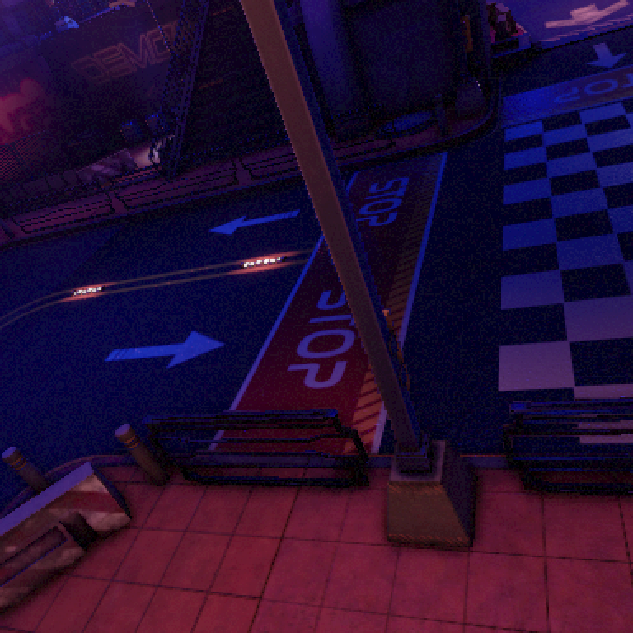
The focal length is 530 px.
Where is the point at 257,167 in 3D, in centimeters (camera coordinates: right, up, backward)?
(-200, 513, -1868)

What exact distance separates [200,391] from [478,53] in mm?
13763

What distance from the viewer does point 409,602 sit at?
487 centimetres

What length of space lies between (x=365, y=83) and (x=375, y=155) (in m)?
3.82

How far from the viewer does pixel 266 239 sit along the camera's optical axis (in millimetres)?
13724

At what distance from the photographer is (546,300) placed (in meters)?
8.09

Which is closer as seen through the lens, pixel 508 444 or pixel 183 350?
pixel 508 444

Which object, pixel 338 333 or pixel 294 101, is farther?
pixel 338 333

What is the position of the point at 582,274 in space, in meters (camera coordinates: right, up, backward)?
(4.23, 0.65, -8.32)

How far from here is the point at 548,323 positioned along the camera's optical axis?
25.1 feet

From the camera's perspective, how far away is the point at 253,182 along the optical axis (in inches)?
688

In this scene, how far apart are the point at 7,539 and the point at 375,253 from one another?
8.05 metres

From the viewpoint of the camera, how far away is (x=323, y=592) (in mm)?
5234

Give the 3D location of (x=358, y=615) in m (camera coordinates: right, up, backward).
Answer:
(0.41, -2.89, -4.93)

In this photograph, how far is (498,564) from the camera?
16.0 feet

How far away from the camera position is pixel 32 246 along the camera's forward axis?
2088 centimetres

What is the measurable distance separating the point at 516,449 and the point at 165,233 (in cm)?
1351

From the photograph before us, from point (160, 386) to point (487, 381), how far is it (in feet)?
19.2

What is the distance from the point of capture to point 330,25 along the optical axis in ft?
52.7

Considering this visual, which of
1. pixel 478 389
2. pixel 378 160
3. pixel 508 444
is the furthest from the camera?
pixel 378 160

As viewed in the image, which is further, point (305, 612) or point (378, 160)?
point (378, 160)

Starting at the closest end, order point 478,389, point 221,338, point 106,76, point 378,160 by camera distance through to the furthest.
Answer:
point 478,389, point 221,338, point 378,160, point 106,76

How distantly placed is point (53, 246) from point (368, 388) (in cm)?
1636
